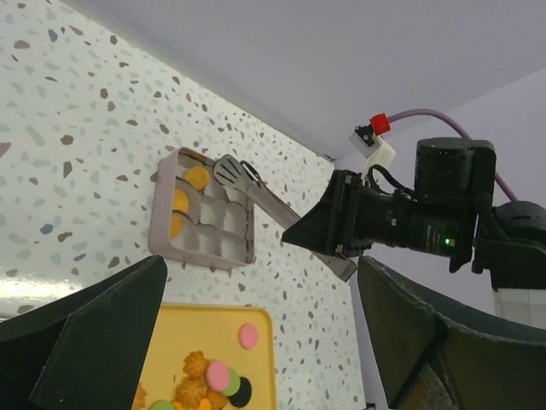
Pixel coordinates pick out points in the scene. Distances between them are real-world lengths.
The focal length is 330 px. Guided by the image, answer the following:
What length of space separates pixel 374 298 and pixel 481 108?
943 millimetres

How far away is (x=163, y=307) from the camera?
50.7 centimetres

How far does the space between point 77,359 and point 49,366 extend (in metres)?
0.010

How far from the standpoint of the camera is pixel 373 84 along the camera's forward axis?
80.7 cm

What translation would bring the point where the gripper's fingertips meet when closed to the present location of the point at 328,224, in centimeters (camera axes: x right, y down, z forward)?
(6.7, -0.5, 24.0)

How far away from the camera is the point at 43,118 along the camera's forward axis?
458 mm

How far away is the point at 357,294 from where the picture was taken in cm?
96.1

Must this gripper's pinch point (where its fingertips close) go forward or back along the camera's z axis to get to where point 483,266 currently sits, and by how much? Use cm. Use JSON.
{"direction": "forward", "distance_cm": 16.0}

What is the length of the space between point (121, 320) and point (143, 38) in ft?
2.192

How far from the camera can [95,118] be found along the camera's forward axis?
518mm

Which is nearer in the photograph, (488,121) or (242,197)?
(242,197)

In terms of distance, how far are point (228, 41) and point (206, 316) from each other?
0.522m

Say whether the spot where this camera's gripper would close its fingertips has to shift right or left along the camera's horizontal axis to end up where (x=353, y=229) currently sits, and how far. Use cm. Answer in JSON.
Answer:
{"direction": "right", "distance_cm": 9.3}

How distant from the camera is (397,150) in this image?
100.6 centimetres

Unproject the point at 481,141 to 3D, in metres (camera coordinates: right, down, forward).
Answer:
(0.189, -0.062, 0.306)

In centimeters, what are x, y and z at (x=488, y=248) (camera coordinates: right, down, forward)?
(19.1, 3.7, 29.9)

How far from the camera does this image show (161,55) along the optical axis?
0.659 m

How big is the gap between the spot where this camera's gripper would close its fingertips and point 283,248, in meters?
0.635

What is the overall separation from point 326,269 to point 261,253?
0.247 metres

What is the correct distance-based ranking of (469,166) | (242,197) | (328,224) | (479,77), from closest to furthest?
(469,166), (328,224), (242,197), (479,77)

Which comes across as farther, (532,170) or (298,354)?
(532,170)

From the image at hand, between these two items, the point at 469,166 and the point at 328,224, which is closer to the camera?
the point at 469,166

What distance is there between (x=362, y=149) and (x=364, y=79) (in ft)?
1.564

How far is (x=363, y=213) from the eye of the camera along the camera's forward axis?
1.220 feet

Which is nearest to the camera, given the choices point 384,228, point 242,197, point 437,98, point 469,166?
point 469,166

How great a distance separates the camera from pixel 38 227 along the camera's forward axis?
1.367ft

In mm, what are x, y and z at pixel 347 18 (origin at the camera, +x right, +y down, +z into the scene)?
(132, -360, 627)
